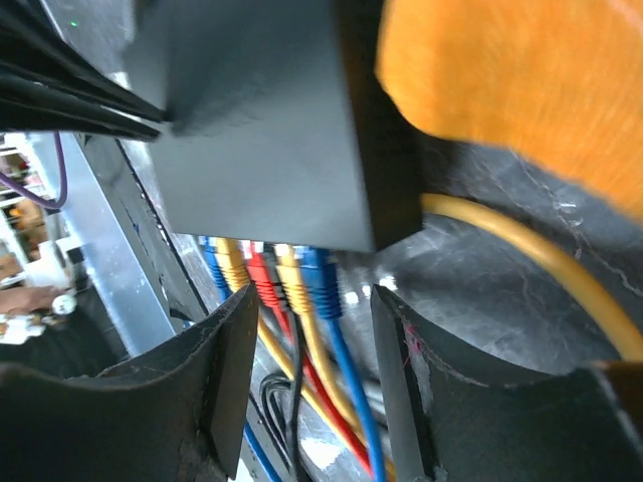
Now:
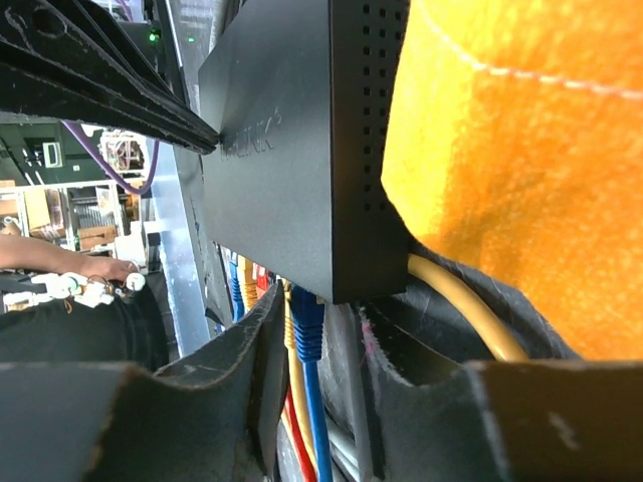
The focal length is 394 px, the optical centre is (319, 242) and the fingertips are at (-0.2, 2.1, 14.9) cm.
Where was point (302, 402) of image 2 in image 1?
[327, 364]
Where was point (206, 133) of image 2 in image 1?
[153, 118]
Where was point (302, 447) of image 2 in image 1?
[336, 413]
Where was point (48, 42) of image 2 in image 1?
out of view
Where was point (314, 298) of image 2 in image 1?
[327, 259]
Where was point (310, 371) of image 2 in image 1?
[335, 328]
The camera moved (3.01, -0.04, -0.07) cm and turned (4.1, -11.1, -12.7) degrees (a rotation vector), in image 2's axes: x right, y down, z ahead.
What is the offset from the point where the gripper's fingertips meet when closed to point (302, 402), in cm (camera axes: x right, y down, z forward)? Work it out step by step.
Same point in image 1: (327, 364)
Lens distortion: small
Without the rotation = (327, 364) rotated by (-4.1, 11.1, 12.7) degrees = (373, 405)
Shift in x = 373 - 302 = 71 px
Pixels from centre = 373 - 319 = 54 px
Depth = (focal length * move right - pixels from centre * move ahead) / shift = (394 * 3.01 - 54 * (-0.07)) / 71 = (1185.94 - (-3.78)) / 71 = 1189.72 / 71 = 16.8 cm
Right of the camera = (x - centre x) * depth / focal length = (302 - 319) * 16.8 / 394 = -0.7 cm
Down from the camera = (y - centre y) * depth / focal length = (402 - 242) * 16.8 / 394 = 6.8 cm
From the fingertips = (right, down, depth) - fingertips = (-0.7, 6.8, 16.8) - (-0.2, 2.1, 14.9) = (-0.5, 4.7, 1.9) cm
Between the fingers? no
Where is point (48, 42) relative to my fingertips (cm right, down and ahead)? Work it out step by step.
Same point in image 1: out of view, so can't triangulate
Depth by eye: about 13.1 cm
Right of the camera = (x - centre x) * depth / focal length = (48 - 319) * 13.1 / 394 = -9.0 cm
Down from the camera = (y - centre y) * depth / focal length = (42 - 242) * 13.1 / 394 = -6.6 cm
From the fingertips = (right, down, depth) - fingertips = (-9.0, -6.6, 13.1) - (-0.2, 2.1, 14.9) = (-8.8, -8.7, -1.8) cm
Between the fingers? no
